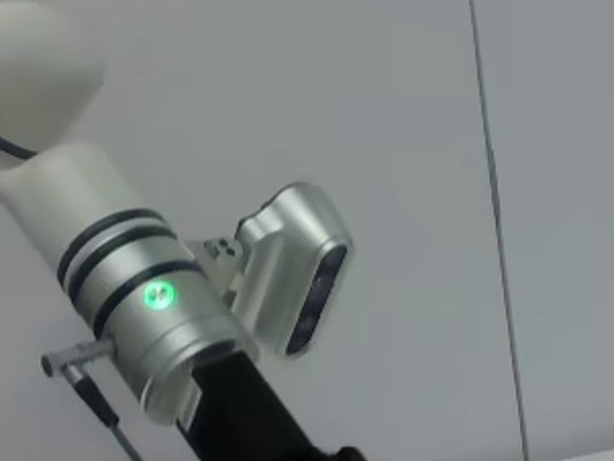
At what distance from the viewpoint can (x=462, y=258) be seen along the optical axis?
2.898ft

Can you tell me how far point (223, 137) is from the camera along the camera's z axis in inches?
32.97

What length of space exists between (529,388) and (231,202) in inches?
10.25

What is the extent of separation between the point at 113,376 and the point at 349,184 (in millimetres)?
208

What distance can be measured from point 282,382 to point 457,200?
0.590 ft

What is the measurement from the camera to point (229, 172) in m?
0.840

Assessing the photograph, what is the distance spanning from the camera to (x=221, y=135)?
2.745ft

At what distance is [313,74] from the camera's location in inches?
33.41

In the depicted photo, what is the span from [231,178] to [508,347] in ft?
0.784

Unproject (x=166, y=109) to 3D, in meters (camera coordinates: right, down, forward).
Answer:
(-0.093, -0.080, 0.827)

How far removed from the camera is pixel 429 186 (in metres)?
0.875

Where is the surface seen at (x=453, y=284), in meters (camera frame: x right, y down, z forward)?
(0.106, 0.039, 0.883)

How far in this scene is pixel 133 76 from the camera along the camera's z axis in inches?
32.30

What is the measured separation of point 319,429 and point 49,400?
186mm

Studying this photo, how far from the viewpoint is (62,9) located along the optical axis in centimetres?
80.4

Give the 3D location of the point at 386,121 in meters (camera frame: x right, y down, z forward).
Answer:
(0.056, -0.076, 0.864)

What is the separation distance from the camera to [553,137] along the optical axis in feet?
2.936

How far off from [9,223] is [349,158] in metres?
0.232
